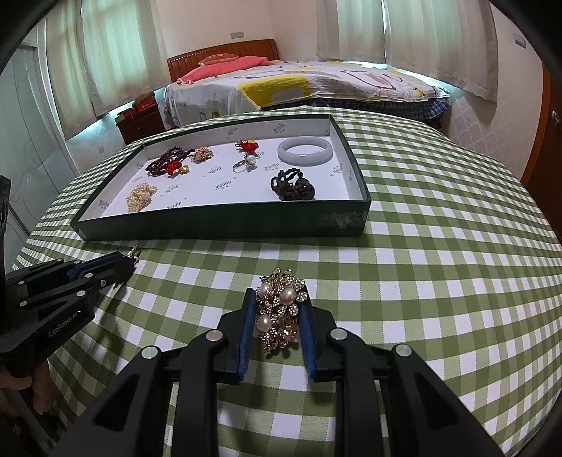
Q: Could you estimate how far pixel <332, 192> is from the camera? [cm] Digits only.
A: 19.3
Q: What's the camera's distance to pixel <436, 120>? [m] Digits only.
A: 0.957
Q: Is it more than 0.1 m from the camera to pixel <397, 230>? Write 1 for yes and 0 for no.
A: 1
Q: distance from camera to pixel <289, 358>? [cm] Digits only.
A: 10.7
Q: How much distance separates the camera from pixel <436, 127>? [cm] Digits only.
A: 100.5
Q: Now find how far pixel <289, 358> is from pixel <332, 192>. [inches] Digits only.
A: 5.8
